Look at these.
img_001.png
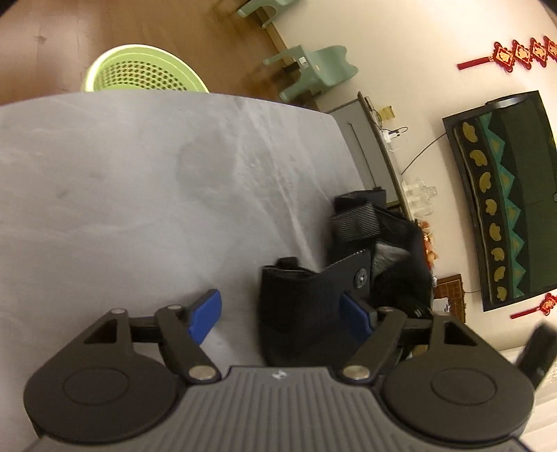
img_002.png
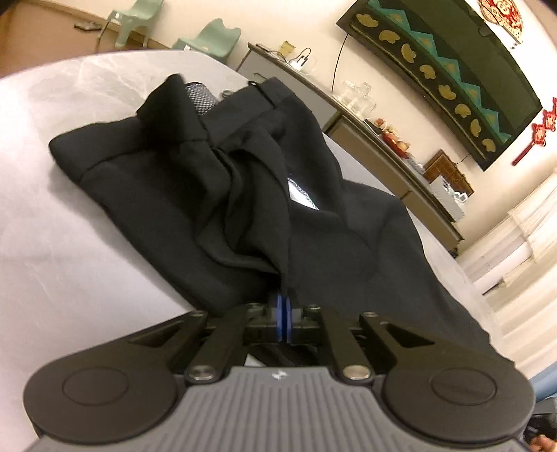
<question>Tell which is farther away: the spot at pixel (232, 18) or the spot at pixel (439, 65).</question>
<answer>the spot at pixel (232, 18)</answer>
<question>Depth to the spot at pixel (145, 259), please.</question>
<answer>around 12.6 cm</answer>
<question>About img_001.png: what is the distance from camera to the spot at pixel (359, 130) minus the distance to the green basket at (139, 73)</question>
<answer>around 91.3 cm</answer>
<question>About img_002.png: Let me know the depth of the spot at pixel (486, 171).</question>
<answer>around 142.2 cm</answer>
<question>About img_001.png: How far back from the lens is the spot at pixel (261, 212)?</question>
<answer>around 19.6 cm</answer>
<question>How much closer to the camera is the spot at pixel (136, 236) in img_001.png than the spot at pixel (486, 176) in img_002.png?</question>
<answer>132.9 cm</answer>
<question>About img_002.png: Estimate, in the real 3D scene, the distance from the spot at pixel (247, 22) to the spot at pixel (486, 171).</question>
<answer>around 198.0 cm</answer>
